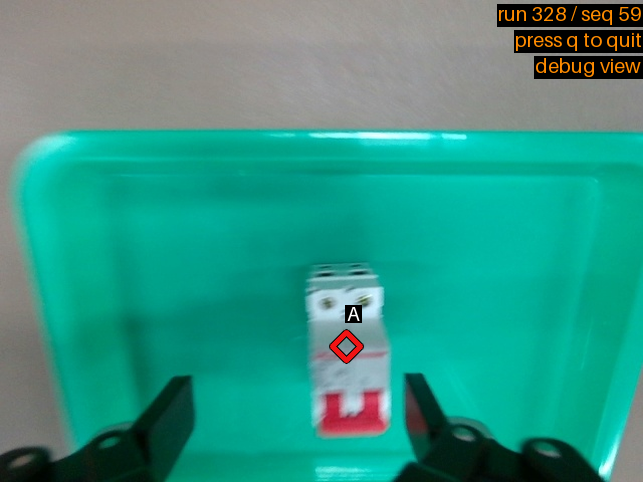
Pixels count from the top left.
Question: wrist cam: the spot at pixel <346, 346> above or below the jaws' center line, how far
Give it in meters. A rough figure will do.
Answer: up: 0.01

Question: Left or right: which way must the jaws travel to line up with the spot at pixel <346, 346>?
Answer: right

